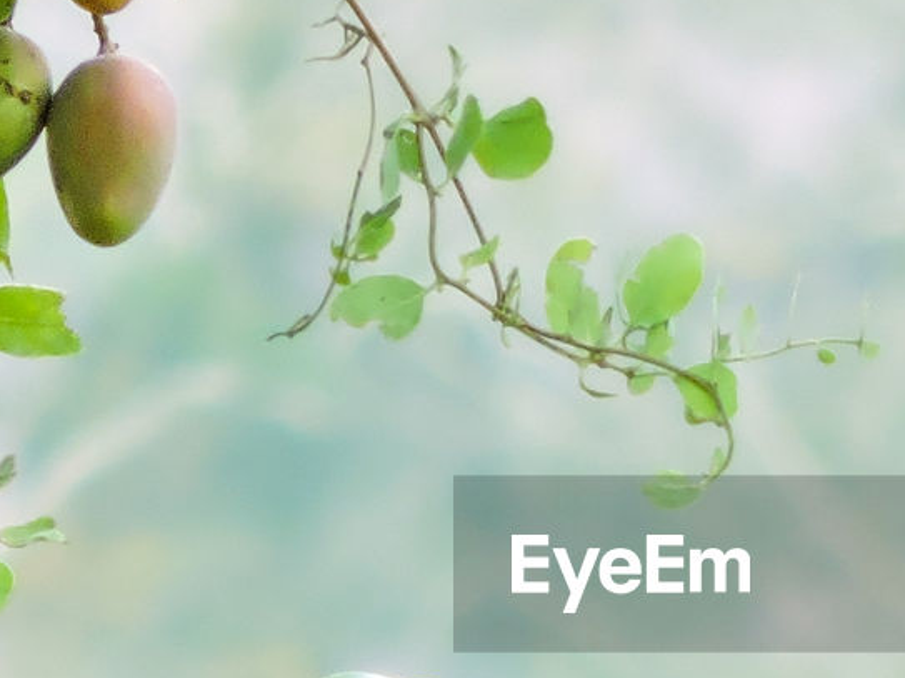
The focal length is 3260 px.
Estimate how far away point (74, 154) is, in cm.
133.4
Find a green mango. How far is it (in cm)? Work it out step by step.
Position in the image: (110, 145)
Endpoints: (102, 245), (119, 54)
Size in pixels = sqrt((119 - 102)^2 + (245 - 54)^2) = 192 px
Actual size ≈ 7.9 cm
Distance = focal length * actual size / size in pixels = 3260 * 7.9 / 192 = 134.1 cm
